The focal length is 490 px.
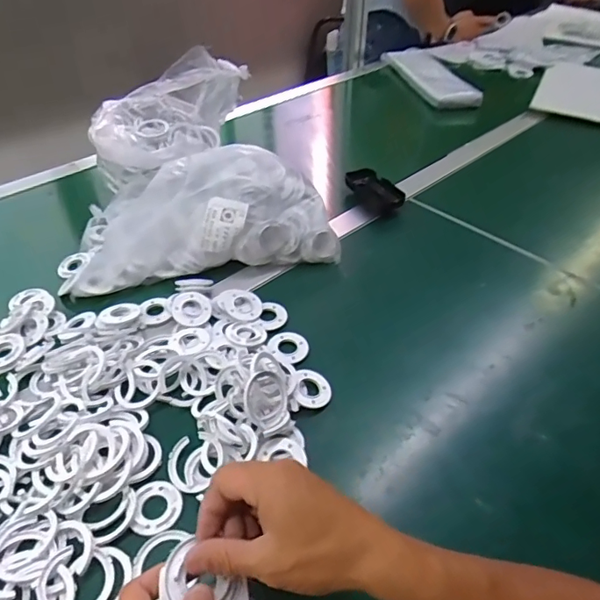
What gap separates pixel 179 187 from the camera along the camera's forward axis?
0.629 metres

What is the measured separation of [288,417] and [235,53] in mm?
2084

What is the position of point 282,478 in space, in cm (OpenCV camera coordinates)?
(-1.2, 11.5, 31.9)

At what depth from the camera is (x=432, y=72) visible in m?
1.194

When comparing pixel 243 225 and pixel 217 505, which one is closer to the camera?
pixel 217 505

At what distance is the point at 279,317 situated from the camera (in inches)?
22.59

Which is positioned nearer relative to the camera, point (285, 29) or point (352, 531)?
point (352, 531)

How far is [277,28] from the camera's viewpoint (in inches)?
81.97

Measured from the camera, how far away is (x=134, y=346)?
1.745ft

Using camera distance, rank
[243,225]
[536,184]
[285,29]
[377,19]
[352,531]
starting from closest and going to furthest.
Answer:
[352,531] < [243,225] < [536,184] < [377,19] < [285,29]

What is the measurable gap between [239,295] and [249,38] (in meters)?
1.886

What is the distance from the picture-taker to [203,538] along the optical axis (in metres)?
0.326

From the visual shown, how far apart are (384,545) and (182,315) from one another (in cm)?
34.0

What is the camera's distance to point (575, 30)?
155.2cm

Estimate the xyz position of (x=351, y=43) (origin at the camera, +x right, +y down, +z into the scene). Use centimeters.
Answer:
(12.8, -64.0, 123.0)

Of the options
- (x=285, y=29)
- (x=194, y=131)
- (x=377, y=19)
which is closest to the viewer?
(x=194, y=131)

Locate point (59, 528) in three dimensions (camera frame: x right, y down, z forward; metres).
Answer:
(-0.191, 0.181, 0.390)

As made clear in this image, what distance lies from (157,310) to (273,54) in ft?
6.417

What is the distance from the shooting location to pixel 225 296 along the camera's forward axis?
580 millimetres

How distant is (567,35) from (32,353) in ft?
5.916

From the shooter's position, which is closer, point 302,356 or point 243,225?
point 302,356

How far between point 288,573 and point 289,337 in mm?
278

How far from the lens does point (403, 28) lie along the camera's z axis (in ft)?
4.533
